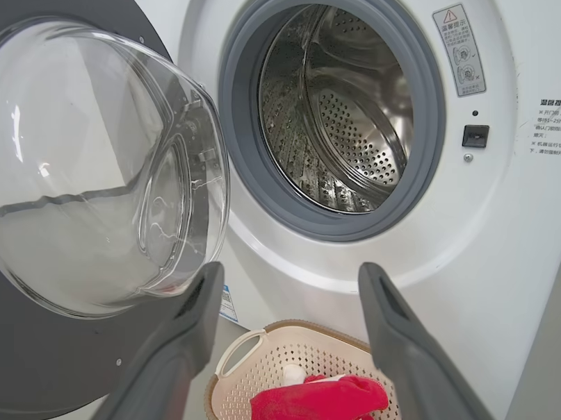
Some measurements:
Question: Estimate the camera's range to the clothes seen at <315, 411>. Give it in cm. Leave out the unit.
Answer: 43.7

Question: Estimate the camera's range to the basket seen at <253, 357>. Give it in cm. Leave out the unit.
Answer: 55.1

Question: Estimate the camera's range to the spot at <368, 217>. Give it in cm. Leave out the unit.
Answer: 45.4

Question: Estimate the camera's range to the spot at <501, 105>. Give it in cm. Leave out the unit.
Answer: 31.4

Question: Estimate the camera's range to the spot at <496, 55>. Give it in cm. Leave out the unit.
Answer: 30.1

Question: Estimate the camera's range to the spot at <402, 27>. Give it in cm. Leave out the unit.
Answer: 33.6

